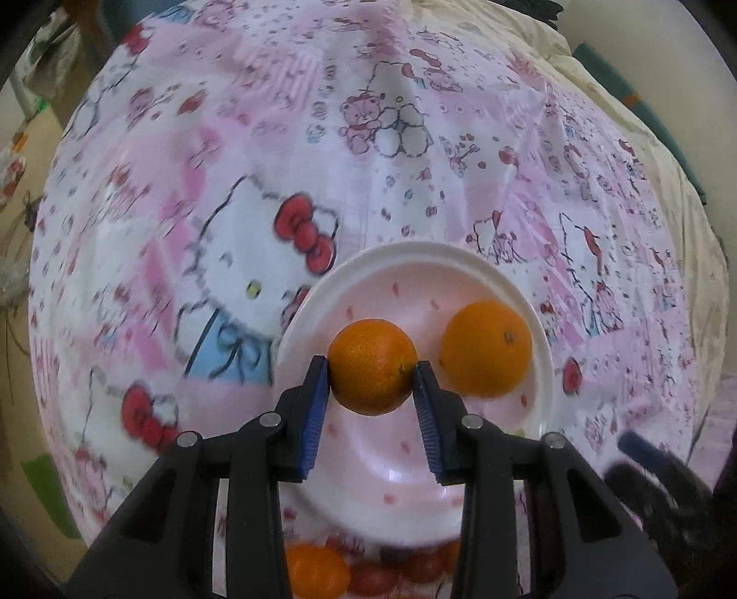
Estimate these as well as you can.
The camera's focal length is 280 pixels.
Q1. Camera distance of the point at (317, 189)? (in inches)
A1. That's 7.4 inches.

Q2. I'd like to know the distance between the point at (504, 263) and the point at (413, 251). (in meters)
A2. That's roughly 0.098 meters.

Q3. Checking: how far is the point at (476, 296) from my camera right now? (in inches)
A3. Looks like 7.7 inches.

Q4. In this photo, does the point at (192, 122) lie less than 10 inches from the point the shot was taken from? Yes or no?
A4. Yes

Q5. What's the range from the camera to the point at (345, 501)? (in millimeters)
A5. The point at (345, 501) sits about 127 millimeters away.

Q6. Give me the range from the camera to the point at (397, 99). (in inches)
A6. Approximately 8.6 inches.

